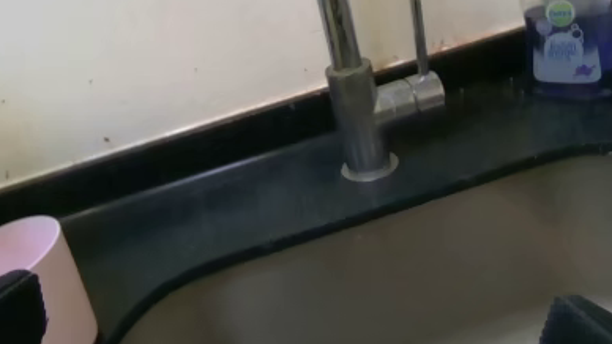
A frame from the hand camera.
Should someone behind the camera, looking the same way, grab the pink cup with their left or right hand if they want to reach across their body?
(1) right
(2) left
(1)
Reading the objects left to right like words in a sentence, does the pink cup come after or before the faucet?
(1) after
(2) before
(2)
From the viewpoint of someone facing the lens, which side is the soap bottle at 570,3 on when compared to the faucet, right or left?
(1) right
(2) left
(2)
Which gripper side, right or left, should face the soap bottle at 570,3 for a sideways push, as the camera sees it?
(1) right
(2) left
(1)
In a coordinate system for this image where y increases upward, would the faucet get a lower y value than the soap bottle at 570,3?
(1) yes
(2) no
(1)
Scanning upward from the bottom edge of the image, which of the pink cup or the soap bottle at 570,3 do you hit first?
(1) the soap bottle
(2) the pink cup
(2)
